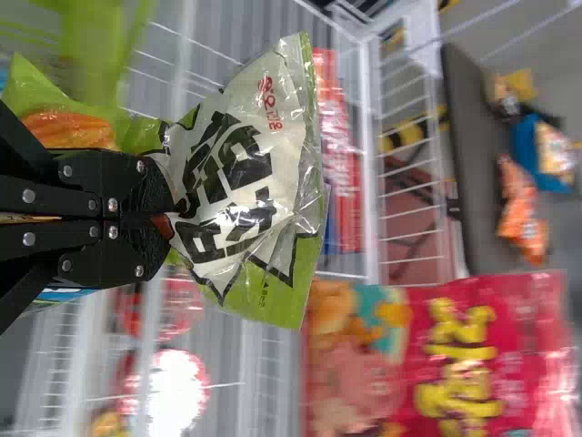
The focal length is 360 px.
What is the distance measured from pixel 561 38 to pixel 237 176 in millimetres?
1759

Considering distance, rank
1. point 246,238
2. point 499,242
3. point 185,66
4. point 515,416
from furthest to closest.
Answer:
point 499,242
point 185,66
point 515,416
point 246,238

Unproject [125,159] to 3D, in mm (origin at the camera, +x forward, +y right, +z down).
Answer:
(135, -64, -22)

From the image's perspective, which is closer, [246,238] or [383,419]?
[246,238]

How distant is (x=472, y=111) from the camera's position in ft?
3.86

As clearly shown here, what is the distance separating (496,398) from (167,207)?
0.26m

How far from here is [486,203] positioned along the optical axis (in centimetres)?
110.1

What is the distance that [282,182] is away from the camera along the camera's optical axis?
0.547 ft

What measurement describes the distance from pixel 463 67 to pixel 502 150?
1.046 feet

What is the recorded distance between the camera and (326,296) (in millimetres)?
334

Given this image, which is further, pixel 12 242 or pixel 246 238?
pixel 246 238

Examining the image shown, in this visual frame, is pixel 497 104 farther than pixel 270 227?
Yes

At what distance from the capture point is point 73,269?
118 mm

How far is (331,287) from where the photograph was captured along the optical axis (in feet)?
1.12

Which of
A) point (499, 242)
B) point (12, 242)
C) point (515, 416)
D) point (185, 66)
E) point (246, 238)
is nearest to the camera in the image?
point (12, 242)

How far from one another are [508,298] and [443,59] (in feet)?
3.64

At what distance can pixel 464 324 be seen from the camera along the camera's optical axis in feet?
0.92

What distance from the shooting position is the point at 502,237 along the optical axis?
3.658ft

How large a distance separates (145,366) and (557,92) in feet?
6.04

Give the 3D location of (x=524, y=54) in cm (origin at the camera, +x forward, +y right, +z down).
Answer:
(149.4, 96.5, -68.5)

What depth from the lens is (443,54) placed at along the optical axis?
1176 millimetres

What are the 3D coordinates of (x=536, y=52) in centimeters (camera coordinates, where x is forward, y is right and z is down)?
(146.1, 99.5, -67.7)
